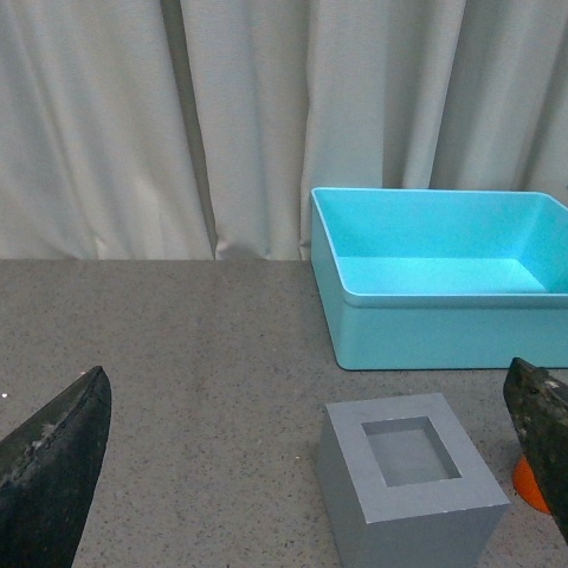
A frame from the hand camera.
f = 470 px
Could you estimate how far the square-recess cube seen at (414, 497) is from the fingertips of the gripper? Tell me briefly.
Answer: Roughly 22.4 centimeters.
